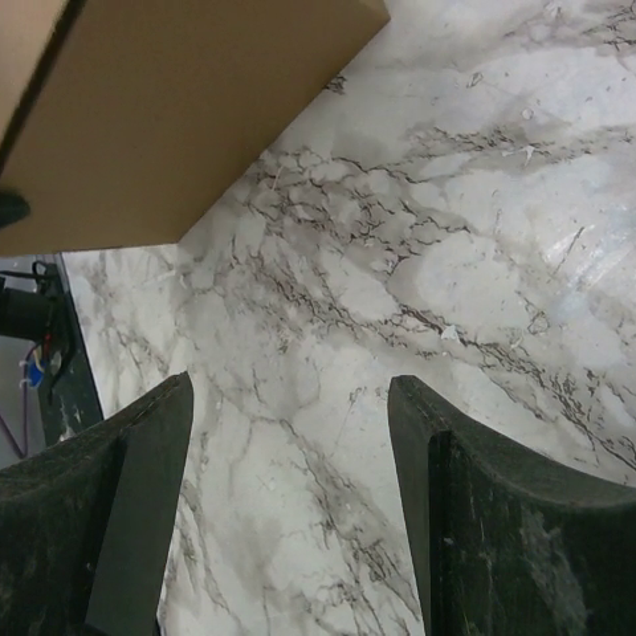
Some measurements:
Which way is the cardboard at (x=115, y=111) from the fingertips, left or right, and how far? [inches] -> 3.9 inches left to line up with the cardboard at (x=115, y=111).
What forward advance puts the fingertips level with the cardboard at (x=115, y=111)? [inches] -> 7.5 inches from the fingertips.
